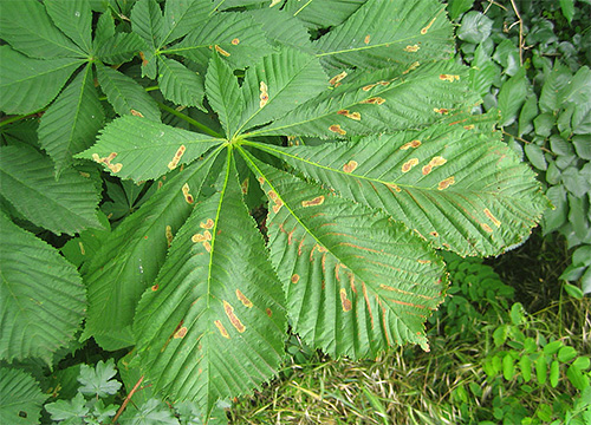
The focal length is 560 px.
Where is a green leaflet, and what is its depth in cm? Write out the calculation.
Pixel: (434, 184)
Edge pixels: (261, 146), (543, 210)
Size in the image = √((543 − 261)² + (210 − 146)²) = 289 px
Physical size ≈ 19.0 cm
Distance from the camera = focal length × physical size ÷ size in the image = 560 × 19.0 ÷ 289 = 36.8 cm
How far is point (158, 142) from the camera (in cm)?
36.2
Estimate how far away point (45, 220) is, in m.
0.39
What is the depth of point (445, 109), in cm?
38.8
